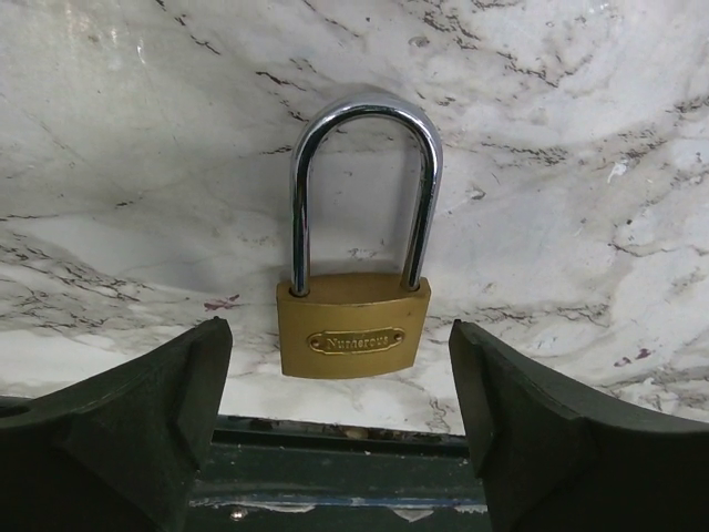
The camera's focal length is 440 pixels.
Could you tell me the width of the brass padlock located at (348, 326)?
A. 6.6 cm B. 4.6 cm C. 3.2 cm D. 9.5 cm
B
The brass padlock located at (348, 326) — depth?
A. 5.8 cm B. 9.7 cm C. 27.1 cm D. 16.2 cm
D
